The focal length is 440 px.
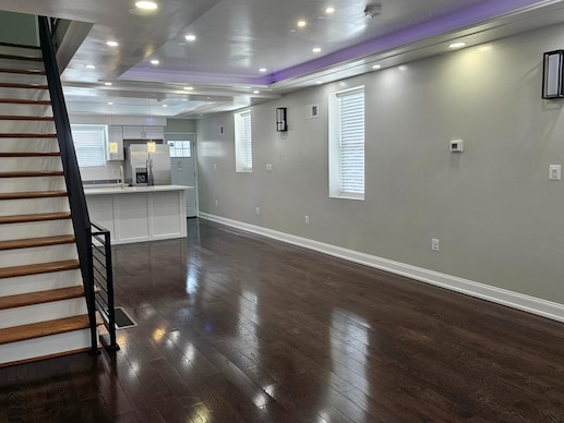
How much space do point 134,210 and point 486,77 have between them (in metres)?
5.60

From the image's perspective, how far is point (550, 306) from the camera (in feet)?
13.0

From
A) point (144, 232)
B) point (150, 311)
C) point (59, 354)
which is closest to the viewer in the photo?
point (59, 354)

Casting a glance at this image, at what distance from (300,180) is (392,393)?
15.3 feet

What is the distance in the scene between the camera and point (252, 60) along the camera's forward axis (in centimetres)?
564

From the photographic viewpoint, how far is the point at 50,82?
13.8ft

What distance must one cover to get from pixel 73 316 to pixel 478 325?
3.30 meters

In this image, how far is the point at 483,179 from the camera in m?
4.40

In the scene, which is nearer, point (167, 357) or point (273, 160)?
point (167, 357)

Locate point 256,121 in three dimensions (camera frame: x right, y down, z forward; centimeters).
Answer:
(-47, -168, 808)

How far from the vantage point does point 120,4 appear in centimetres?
285

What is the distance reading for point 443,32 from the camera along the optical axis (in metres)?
4.06

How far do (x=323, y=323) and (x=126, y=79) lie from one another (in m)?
4.11

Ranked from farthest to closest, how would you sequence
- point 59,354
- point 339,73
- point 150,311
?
point 339,73
point 150,311
point 59,354

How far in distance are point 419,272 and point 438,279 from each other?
0.84 ft

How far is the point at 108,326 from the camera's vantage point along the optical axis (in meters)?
3.32

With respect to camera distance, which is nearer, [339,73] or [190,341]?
[190,341]

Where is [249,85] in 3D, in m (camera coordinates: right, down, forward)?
(-0.50, -1.91, 6.54)

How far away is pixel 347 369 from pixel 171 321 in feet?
5.46

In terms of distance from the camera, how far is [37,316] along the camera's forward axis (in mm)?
3234

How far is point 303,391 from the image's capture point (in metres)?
2.70

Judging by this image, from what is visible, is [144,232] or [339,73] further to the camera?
[144,232]

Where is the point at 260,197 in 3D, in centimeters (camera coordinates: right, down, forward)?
(-42, -26, 824)
